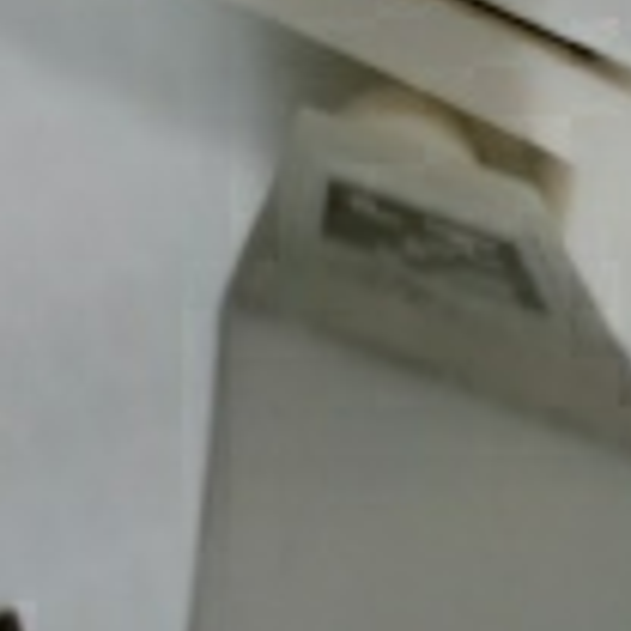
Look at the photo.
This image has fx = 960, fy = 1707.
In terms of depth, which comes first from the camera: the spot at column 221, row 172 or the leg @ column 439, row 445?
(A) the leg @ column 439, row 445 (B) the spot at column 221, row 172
(A) the leg @ column 439, row 445

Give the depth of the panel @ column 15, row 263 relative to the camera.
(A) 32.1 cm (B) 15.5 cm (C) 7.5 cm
(B) 15.5 cm

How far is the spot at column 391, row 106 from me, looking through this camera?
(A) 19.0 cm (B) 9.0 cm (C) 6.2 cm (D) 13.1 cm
(D) 13.1 cm

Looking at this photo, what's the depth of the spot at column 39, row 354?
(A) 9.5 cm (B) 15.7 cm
(B) 15.7 cm

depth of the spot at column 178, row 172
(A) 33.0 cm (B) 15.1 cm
(B) 15.1 cm

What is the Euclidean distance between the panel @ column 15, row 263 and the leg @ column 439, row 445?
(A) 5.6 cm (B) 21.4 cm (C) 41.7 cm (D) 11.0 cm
(D) 11.0 cm

